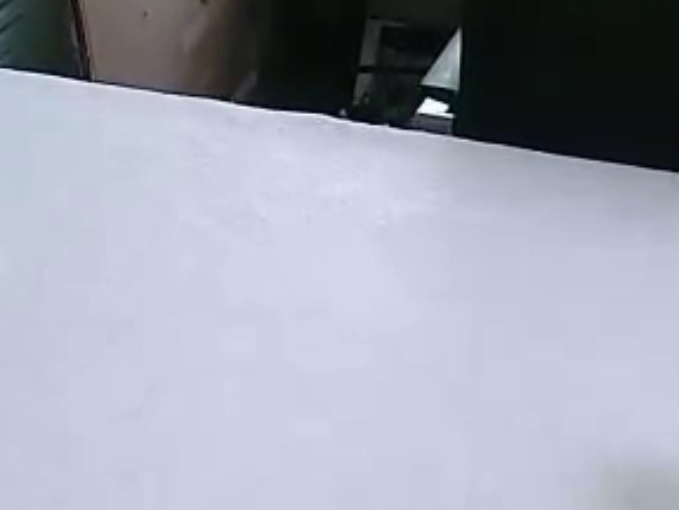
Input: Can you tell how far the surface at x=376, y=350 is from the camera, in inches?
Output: 17.4 inches or so.
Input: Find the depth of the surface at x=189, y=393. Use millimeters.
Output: 422 millimeters from the camera.
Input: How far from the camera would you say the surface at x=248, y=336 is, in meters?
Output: Somewhere near 0.450 meters.
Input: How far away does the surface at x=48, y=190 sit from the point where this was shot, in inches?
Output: Its depth is about 21.4 inches.
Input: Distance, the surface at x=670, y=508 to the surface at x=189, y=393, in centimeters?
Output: Just about 18.9 centimeters.
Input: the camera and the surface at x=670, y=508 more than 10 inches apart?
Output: Yes.
